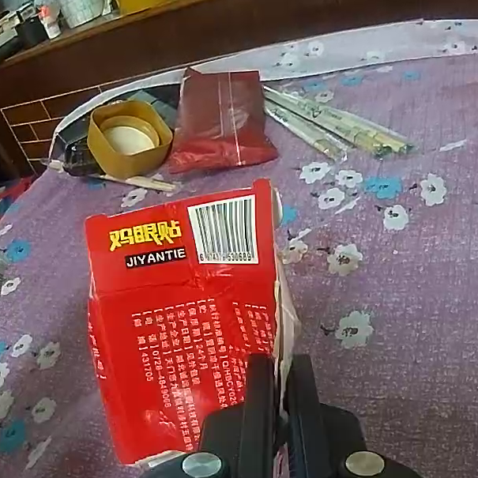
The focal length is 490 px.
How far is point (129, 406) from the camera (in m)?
0.134
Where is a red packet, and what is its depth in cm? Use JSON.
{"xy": [182, 295], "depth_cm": 13.6}
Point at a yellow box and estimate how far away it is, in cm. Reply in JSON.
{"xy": [129, 142], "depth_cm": 40.9}
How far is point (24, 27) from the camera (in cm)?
87.6
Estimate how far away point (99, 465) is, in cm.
20.4
